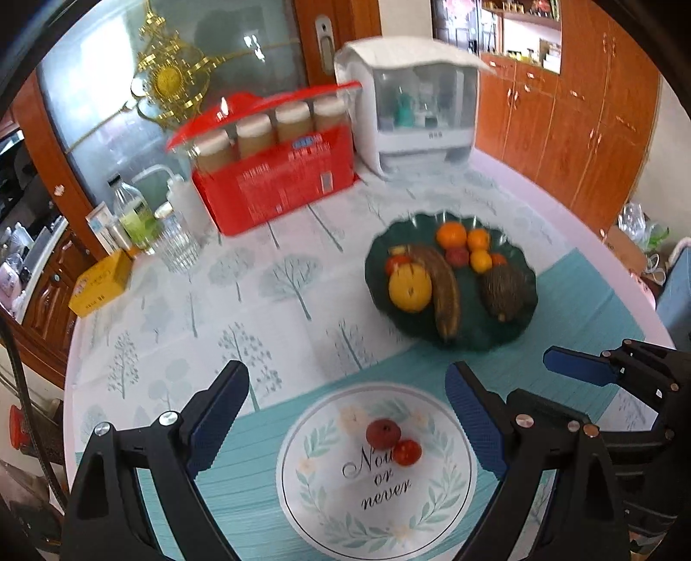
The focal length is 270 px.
What's farther from the viewpoint: point (x=227, y=125) or point (x=342, y=471)?
Answer:
point (x=227, y=125)
What depth would a depth sensor at the camera report for point (x=480, y=143), in m?
Answer:
1.800
Depth reading at point (x=189, y=363), in m?
Answer:
0.310
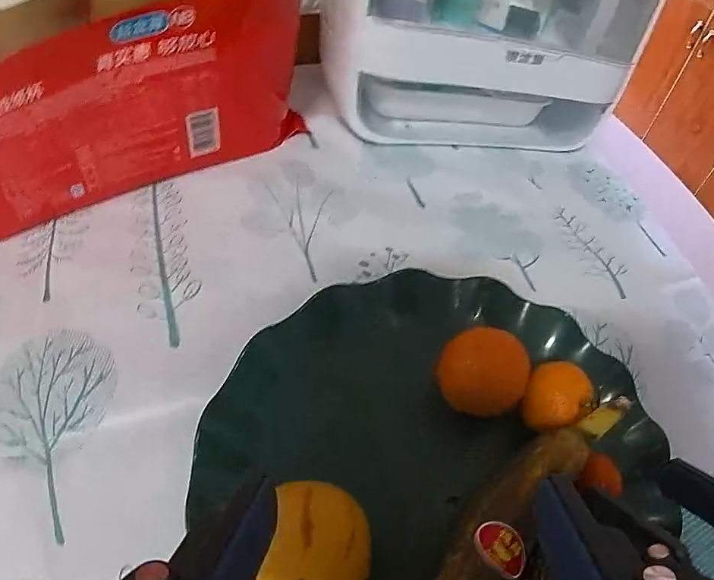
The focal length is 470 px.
What's farther from the viewpoint: point (x=344, y=187) or point (x=203, y=460)?
Answer:
point (x=344, y=187)
What depth would a depth sensor at the camera report for point (x=711, y=260), in m?
Answer:
0.351
Depth reading at point (x=427, y=571), in m?
Answer:
0.179
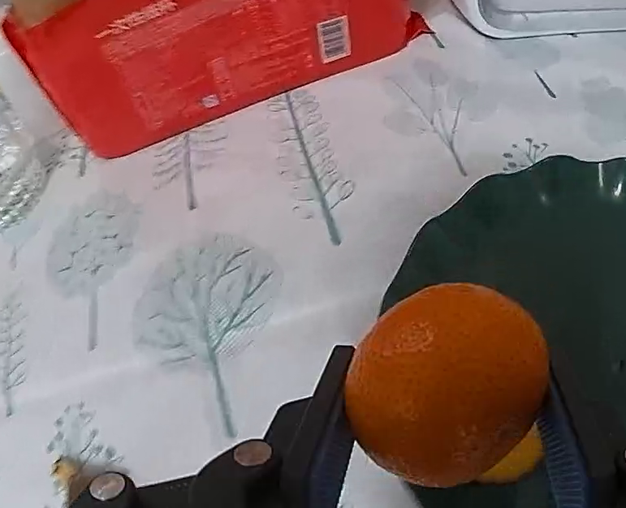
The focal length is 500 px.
What depth would a depth sensor at the camera report for point (x=326, y=472), in m?
Answer:
0.085
Depth reading at point (x=225, y=372), in m?
Answer:
0.268
